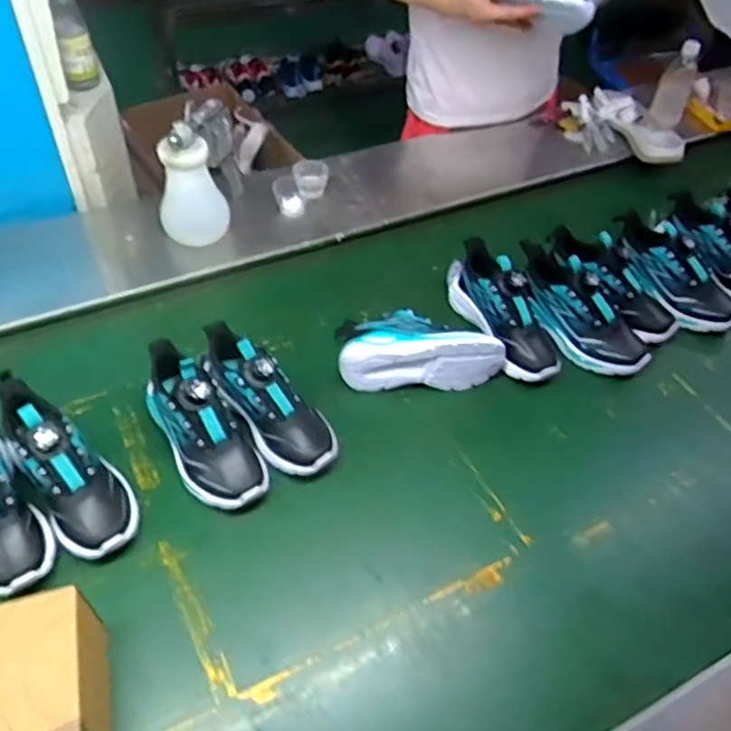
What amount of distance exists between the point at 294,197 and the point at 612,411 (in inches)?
24.76

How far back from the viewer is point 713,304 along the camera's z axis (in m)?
1.01

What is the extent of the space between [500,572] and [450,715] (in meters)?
0.16

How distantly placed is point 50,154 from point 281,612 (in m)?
0.81

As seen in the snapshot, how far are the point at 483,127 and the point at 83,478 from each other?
1.04 m

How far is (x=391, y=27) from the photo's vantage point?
2.43 metres

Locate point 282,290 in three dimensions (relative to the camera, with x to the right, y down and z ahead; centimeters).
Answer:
(-13.2, -11.9, 103.8)

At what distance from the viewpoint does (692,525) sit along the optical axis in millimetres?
818

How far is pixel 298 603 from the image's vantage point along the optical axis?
28.89 inches

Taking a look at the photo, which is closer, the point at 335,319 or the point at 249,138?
the point at 335,319

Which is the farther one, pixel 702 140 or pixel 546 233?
pixel 702 140

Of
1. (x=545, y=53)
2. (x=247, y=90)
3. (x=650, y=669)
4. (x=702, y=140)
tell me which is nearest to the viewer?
(x=650, y=669)

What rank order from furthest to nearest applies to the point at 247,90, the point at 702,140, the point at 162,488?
the point at 247,90, the point at 702,140, the point at 162,488

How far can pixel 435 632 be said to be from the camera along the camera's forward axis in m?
0.72

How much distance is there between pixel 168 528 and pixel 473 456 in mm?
393

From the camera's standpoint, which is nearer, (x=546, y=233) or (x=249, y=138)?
(x=546, y=233)

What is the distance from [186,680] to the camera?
26.39 inches

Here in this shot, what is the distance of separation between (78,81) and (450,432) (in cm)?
83.4

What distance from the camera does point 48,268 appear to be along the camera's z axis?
3.703 feet

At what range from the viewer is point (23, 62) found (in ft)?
3.07

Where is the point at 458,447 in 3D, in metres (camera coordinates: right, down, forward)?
(0.123, 0.108, 0.861)

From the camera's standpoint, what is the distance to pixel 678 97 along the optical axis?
1347 mm

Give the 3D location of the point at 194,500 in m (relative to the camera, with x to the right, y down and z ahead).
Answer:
(-0.211, 0.167, 0.803)
